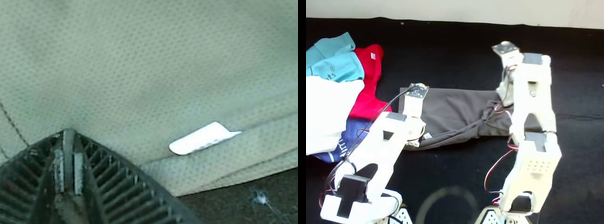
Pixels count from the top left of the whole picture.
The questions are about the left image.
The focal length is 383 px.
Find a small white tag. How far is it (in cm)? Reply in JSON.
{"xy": [202, 136], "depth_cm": 14.9}
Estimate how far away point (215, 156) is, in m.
0.149
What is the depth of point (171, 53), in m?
0.142
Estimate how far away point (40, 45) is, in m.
0.137
